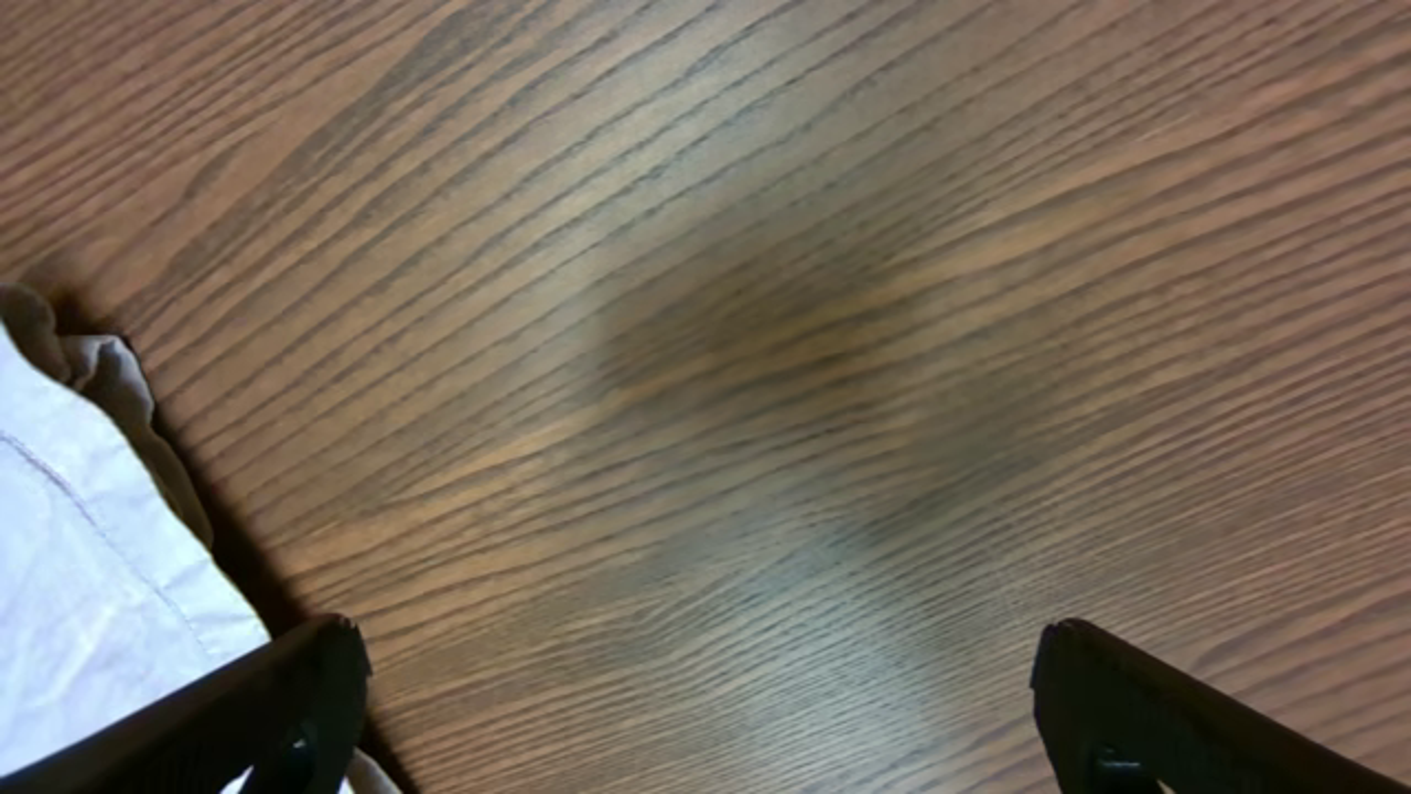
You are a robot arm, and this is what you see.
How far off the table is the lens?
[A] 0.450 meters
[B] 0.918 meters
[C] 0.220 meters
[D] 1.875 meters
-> [C]
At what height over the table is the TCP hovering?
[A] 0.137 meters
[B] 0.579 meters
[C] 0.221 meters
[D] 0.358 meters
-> [A]
